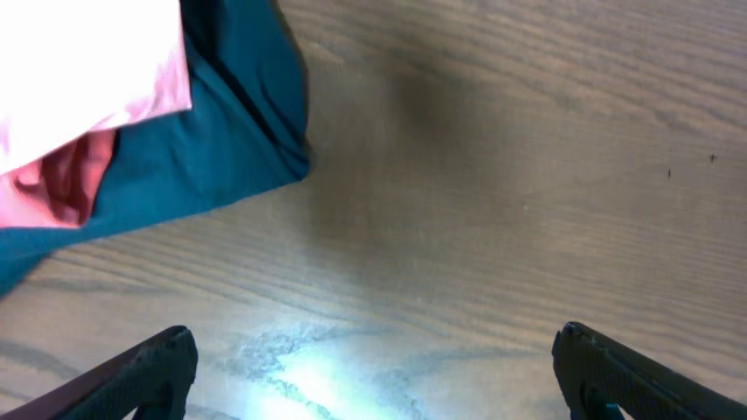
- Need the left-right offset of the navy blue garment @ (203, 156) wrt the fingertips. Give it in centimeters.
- 9.7 centimeters left
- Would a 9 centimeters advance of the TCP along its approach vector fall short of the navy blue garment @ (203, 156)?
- yes
